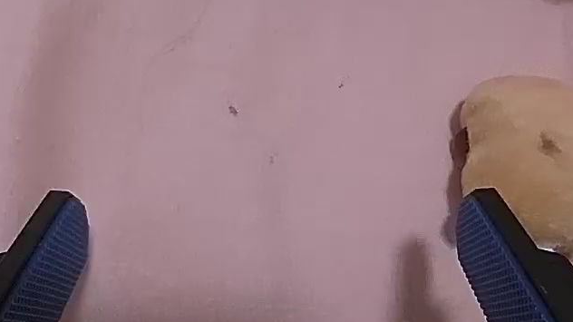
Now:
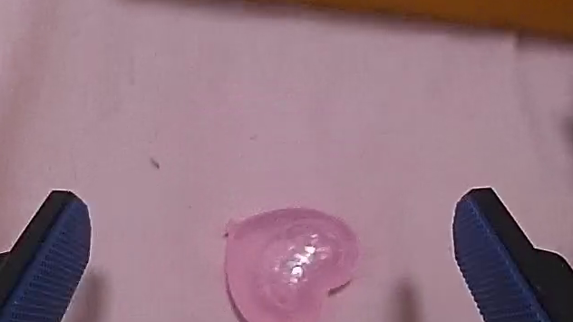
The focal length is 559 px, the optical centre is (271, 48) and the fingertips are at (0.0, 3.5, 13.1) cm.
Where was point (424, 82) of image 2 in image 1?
[509, 39]
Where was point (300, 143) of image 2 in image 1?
[384, 96]
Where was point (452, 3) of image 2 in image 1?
out of view
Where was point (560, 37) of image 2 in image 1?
out of view
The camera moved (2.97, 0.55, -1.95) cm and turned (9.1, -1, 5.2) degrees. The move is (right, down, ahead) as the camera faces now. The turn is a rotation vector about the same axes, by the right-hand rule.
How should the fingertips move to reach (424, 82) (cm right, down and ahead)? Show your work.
Same point in image 1: (509, 39)
Lens distortion: too large to triangulate
Estimated depth: about 19.9 cm
Right of the camera: about 5.6 cm
Down from the camera: about 1.2 cm
From the fingertips = (right, down, depth) - fingertips = (5.6, 1.2, 19.9) - (0.0, 3.5, 13.1) = (5.6, -2.3, 6.8) cm
Between the fingers? no
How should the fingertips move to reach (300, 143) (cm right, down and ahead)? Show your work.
Same point in image 1: (384, 96)
Lens distortion: small
Corrected for the turn = (384, 96) rotated by (-9.1, 1, -5.2) degrees = (405, 176)
Shift in x = 405 - 300 = 105 px
Pixels from centre = 405 - 271 = 134 px
Depth = (focal length * move right - pixels from centre * move ahead) / shift = (559 * 2.97 - 134 * (-1.95)) / 105 = (1660.23 - (-261.3)) / 105 = 1921.53 / 105 = 18.3 cm
Right of the camera = (x - centre x) * depth / focal length = (300 - 271) * 18.3 / 559 = 0.9 cm
Down from the camera = (y - centre y) * depth / focal length = (143 - 48) * 18.3 / 559 = 3.1 cm
From the fingertips = (right, down, depth) - fingertips = (0.9, 3.1, 18.3) - (0.0, 3.5, 13.1) = (0.9, -0.4, 5.2) cm
Between the fingers? no
